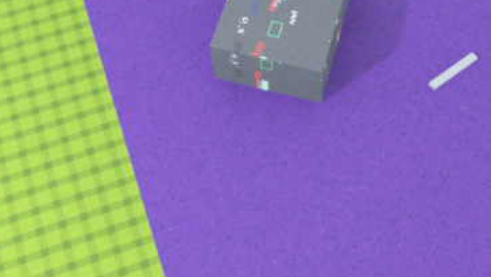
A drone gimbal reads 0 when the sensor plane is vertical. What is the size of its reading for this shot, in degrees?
65
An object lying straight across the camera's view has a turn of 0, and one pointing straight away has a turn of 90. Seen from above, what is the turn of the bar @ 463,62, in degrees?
36
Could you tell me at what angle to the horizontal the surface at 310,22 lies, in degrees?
0
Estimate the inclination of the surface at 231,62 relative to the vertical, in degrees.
0
